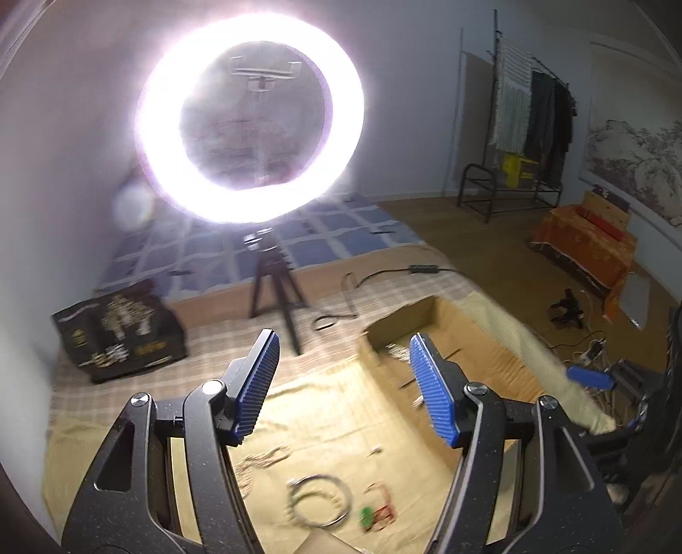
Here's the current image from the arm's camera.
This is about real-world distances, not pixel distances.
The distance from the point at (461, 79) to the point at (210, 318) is 229 centimeters.
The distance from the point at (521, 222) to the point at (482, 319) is 185 centimeters.
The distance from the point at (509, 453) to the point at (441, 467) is 11 centimeters.
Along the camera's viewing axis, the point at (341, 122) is 30 centimeters out.
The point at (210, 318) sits 45 centimeters from the camera.
